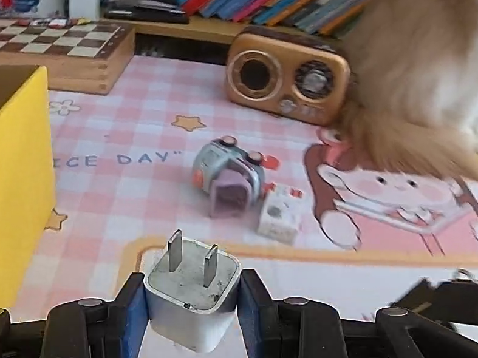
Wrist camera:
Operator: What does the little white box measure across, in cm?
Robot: Roughly 3.6 cm
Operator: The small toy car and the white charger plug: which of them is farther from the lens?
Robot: The small toy car
